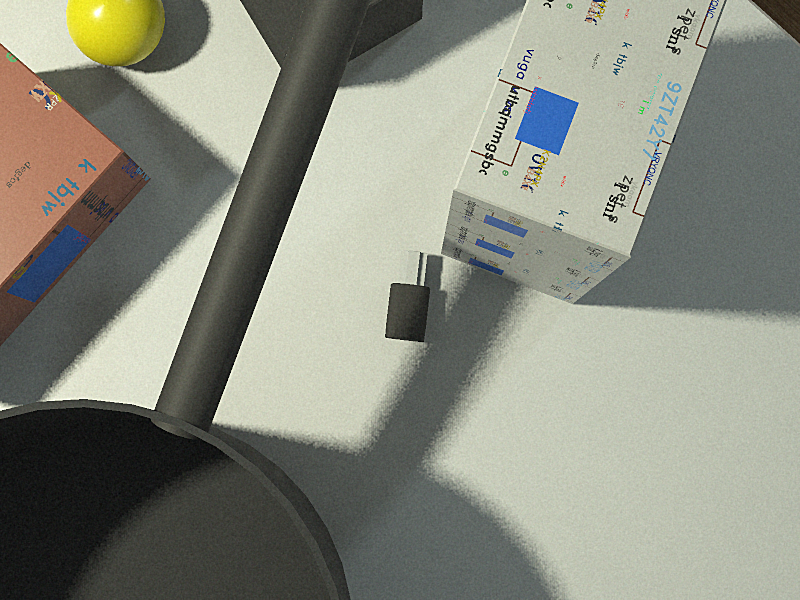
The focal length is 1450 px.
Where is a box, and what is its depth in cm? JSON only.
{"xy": [576, 139], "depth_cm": 48.1}
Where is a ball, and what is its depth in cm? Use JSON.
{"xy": [115, 29], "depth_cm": 61.8}
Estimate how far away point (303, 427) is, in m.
0.642
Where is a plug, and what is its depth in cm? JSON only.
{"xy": [408, 299], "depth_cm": 63.4}
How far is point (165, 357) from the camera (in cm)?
64.5
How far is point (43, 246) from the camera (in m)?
0.591
